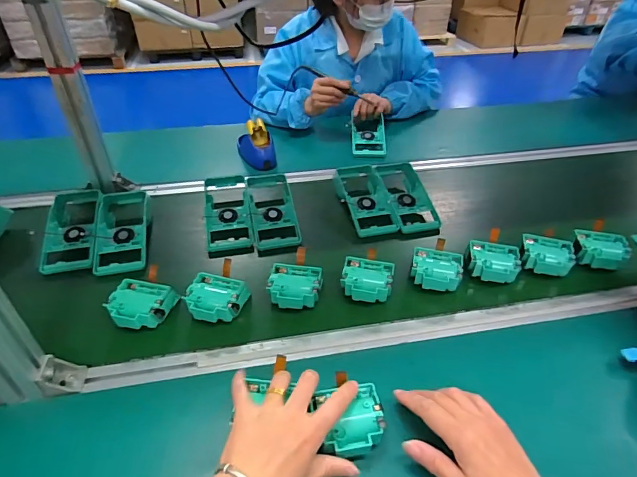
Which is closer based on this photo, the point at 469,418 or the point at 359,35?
the point at 469,418

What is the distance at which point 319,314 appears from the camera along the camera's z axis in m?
0.61

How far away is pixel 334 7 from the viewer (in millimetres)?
1027

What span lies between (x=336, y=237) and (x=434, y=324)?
0.979 feet

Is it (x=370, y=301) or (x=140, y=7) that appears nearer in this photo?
(x=140, y=7)

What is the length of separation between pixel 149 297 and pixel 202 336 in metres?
0.09

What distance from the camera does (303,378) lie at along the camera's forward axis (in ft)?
1.42

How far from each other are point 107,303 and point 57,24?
0.45m

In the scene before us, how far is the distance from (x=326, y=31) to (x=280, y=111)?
0.853 ft

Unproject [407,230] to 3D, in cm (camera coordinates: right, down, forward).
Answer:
(16.3, -1.7, 75.3)

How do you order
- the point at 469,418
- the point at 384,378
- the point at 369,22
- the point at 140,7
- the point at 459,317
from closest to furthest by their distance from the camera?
1. the point at 140,7
2. the point at 469,418
3. the point at 384,378
4. the point at 459,317
5. the point at 369,22

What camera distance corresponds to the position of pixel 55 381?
1.623 ft

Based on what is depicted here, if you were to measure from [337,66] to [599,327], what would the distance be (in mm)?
882

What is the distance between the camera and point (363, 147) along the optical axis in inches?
39.63

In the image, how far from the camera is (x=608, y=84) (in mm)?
1295

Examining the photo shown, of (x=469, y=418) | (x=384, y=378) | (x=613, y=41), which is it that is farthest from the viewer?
(x=613, y=41)

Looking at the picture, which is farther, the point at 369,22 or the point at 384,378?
the point at 369,22

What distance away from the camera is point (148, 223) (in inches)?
29.14

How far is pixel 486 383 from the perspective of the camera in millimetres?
540

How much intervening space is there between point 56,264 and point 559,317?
0.79 meters

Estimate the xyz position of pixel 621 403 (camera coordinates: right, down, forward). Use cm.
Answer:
(36.1, 19.6, 50.1)

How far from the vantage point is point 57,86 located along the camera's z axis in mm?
677

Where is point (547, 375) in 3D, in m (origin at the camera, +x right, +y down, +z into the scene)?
(0.297, 0.177, 0.541)
